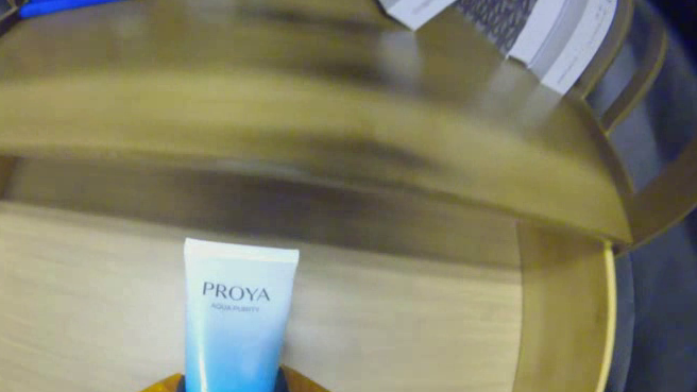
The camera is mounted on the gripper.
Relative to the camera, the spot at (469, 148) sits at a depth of 179mm.
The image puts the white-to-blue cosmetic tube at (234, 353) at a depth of 100mm.
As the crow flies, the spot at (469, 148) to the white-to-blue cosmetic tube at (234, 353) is 160mm.
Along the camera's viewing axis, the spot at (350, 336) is 220mm out.
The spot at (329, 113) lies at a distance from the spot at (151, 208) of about 165mm.
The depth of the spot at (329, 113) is 163mm.
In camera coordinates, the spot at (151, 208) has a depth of 229mm.
